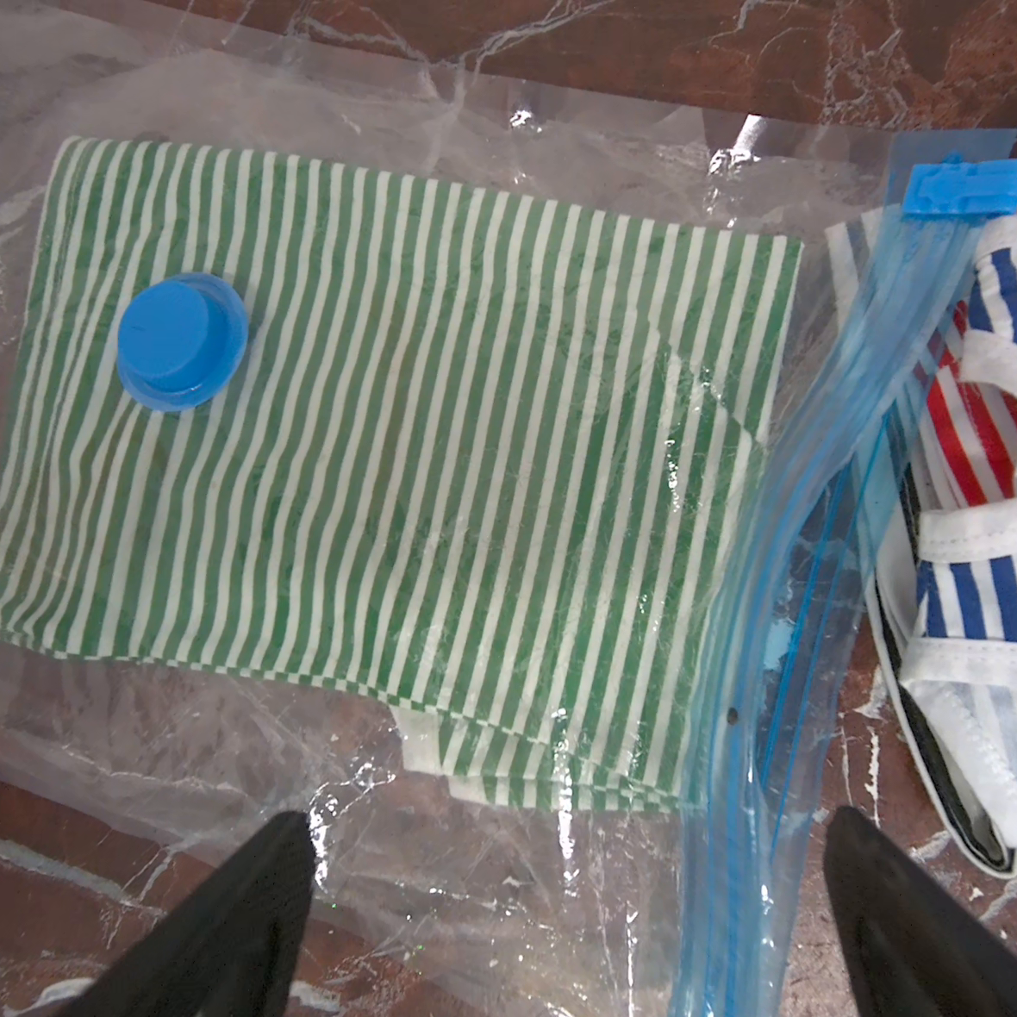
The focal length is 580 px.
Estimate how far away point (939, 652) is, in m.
0.169
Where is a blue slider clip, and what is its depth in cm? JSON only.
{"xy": [954, 188], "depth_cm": 17.6}
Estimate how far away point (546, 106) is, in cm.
23.5
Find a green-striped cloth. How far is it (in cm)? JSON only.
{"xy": [431, 522], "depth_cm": 21.7}
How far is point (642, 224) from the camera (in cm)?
22.6
